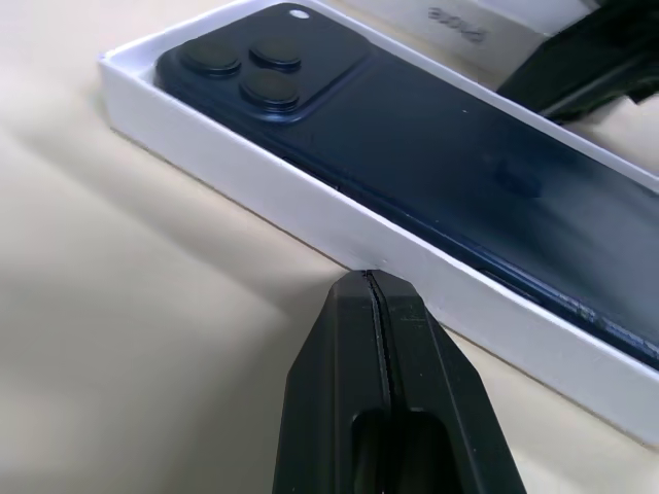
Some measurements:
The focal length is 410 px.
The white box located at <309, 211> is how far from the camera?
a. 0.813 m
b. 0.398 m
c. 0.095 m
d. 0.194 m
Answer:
c
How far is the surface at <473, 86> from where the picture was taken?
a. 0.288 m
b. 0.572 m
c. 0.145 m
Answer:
c
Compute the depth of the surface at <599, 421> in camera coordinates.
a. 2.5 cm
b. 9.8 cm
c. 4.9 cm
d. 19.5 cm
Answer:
b
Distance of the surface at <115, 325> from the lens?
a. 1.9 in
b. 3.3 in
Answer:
b
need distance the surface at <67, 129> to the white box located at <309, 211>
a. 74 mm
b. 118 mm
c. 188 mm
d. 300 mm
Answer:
a
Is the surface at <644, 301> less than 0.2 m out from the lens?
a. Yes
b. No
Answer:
a
